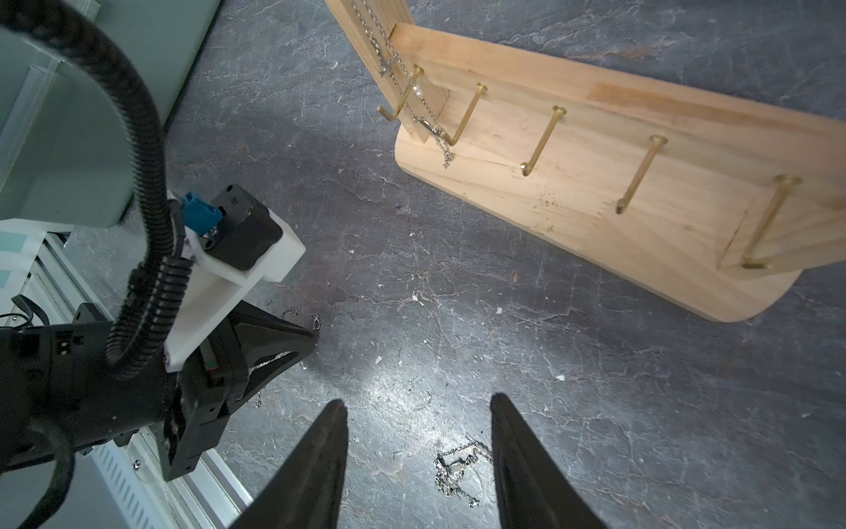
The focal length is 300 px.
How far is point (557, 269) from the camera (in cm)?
20.3
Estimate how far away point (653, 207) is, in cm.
18.2
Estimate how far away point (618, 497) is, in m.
0.171
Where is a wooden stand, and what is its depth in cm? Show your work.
Position in the image: (715, 234)
Opposite edges: (586, 258), (629, 74)
Apparent size = √((629 − 586)² + (258 − 74)²) = 189 px
Physical size ≈ 10.4 cm
Depth = focal length × physical size / apparent size = 300 × 10.4 / 189 = 16.5 cm
